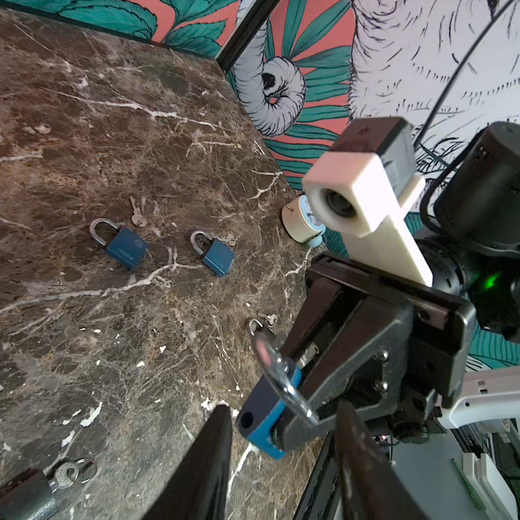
How far left/right must the TCP travel to sit in line with the key at <139, 221>? [millimetres] No need to be exact. Spell it out.
Answer:
one hundred seventy-eight millimetres to the left
sideways move needed to align with the padlock at <128, 248>? [millimetres] No need to be exact. Spell it out.
Answer:
one hundred seventy-three millimetres to the left
How far must I push the gripper forward so the fingertips line up with the key at <139, 221>? [millimetres] No need to be exact. Spell it out.
Answer:
two hundred ninety-seven millimetres
